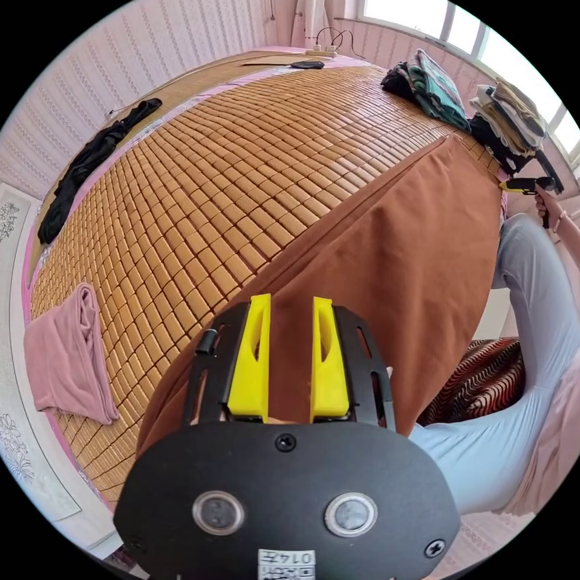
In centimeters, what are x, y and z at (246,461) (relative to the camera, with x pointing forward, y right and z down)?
(3.9, -1.3, 4.9)

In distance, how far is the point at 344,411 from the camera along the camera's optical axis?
0.193 feet

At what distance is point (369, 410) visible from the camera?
0.058 meters

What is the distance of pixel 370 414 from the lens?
0.057 metres

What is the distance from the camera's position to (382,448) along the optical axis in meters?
0.041

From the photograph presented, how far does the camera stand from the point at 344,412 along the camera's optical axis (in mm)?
59

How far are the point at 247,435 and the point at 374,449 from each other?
39 millimetres

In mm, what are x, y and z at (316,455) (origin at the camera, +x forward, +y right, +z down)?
(41, 7, 48)

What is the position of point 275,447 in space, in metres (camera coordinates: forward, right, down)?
(0.043, -0.005, 0.046)

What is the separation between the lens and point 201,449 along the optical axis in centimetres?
4.0

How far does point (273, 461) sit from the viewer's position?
0.039 metres

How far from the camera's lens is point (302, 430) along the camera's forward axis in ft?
0.157

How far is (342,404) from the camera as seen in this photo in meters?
0.061
